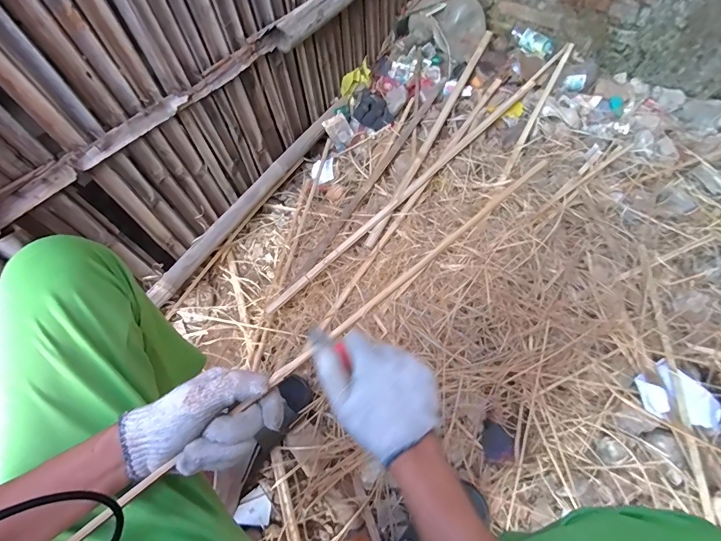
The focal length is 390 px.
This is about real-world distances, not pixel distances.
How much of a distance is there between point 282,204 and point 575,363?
811 millimetres

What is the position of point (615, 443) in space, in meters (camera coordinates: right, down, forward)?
(0.469, 0.319, 0.711)

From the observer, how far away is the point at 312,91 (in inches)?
43.10

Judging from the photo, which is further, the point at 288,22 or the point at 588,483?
the point at 288,22

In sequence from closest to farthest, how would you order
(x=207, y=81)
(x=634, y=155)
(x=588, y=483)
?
(x=588, y=483) < (x=207, y=81) < (x=634, y=155)

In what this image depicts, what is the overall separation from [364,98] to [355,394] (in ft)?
3.244

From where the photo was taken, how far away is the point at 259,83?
91.0cm

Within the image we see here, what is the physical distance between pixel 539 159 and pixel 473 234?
0.302 metres

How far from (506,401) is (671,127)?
0.990 metres

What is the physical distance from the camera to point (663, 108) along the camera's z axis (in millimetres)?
1144

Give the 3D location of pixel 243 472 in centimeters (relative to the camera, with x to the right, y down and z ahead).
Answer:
(-20.7, 35.8, 68.5)

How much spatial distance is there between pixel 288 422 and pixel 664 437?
700 mm

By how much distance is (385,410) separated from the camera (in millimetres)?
382

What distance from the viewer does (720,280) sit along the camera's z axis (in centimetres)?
88.5

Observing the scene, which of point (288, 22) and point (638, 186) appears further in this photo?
point (638, 186)

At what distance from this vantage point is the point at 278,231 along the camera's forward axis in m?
1.046

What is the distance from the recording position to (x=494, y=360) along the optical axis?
77.4 cm

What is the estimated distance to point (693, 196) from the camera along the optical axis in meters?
1.010

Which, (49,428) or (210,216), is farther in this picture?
(210,216)

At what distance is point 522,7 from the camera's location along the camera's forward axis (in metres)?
1.238

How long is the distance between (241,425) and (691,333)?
0.913 meters

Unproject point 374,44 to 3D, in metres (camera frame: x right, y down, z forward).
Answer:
(0.044, -0.722, 1.236)

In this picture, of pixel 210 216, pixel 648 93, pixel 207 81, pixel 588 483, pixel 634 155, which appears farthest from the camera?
pixel 648 93
